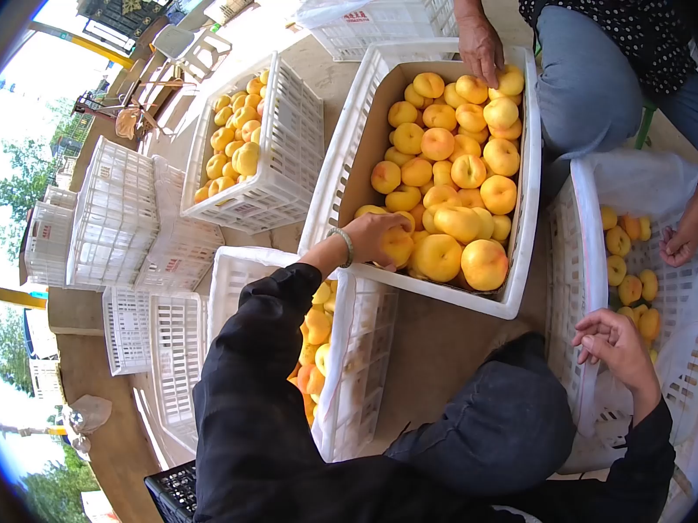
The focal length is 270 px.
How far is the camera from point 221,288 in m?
0.573

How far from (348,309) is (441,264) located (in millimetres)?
159

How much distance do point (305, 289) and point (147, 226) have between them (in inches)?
29.35

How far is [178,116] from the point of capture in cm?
148.2

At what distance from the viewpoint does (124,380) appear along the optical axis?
1.486 metres

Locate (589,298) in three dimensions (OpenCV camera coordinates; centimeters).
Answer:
(31.3, 4.5, 24.0)

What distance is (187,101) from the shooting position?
1.498m

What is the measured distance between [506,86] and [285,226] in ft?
2.510

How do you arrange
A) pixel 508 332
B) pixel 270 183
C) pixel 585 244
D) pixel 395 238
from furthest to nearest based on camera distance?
1. pixel 270 183
2. pixel 508 332
3. pixel 395 238
4. pixel 585 244

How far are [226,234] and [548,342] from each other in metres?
1.110

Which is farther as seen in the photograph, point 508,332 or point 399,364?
point 399,364

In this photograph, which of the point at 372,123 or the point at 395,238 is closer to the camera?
the point at 395,238

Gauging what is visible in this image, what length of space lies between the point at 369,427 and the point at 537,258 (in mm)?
612

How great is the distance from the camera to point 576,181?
265 mm

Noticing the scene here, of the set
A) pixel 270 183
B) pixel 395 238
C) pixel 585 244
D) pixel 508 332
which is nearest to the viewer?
pixel 585 244

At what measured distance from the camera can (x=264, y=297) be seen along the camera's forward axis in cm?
29.8

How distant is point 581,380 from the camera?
0.739 feet

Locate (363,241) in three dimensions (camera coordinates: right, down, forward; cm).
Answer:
(2.0, -2.8, 37.5)

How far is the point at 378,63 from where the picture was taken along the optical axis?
47.5 centimetres

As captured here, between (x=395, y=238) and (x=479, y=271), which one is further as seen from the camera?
(x=395, y=238)

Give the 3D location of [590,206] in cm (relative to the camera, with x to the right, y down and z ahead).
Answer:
(33.0, -8.0, 24.9)

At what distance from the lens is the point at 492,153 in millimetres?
428

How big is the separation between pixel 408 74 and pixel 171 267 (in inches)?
39.99
